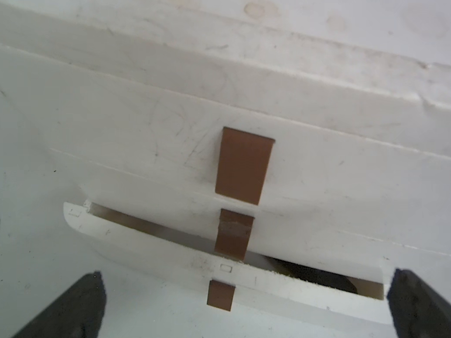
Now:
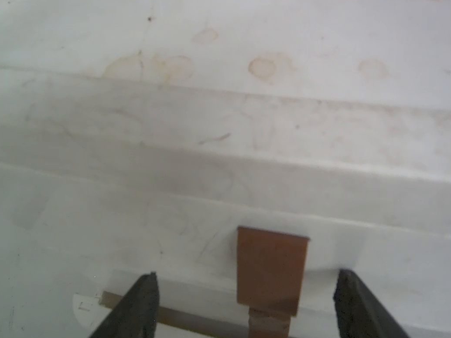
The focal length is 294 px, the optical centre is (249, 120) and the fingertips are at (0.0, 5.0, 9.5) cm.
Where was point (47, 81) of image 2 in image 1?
out of view
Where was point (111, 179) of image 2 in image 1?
[133, 76]
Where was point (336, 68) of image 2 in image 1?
[310, 18]
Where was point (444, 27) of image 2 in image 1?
[391, 4]
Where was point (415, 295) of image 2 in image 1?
[346, 200]
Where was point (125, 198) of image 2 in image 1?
[140, 96]
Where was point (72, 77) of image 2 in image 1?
out of view
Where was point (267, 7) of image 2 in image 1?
out of view
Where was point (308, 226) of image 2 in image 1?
[274, 128]
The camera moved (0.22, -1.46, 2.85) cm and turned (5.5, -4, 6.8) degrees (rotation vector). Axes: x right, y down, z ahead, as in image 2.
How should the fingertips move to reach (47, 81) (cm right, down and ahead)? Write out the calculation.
In image 1: out of view, so can't triangulate
Depth by eye ≈ 7.5 cm
Right of the camera = (x - centre x) * depth / focal length = (47 - 249) * 7.5 / 294 = -5.2 cm
Down from the camera = (y - centre y) * depth / focal length = (81 - 120) * 7.5 / 294 = -1.0 cm
From the fingertips = (right, down, depth) - fingertips = (-5.2, -1.0, 7.5) - (0.0, 5.0, 9.5) = (-5.2, -6.0, -2.0) cm
Between the fingers? no
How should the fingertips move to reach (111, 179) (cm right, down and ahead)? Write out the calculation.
In image 1: (133, 76)
Lens distortion: small, but non-square pixels can throw off triangulation
Depth by eye ≈ 7.9 cm
Right of the camera = (x - centre x) * depth / focal length = (111 - 249) * 7.9 / 294 = -3.7 cm
Down from the camera = (y - centre y) * depth / focal length = (179 - 120) * 7.9 / 294 = 1.6 cm
From the fingertips = (right, down, depth) - fingertips = (-3.7, 1.6, 7.9) - (0.0, 5.0, 9.5) = (-3.7, -3.4, -1.6) cm
Between the fingers? no
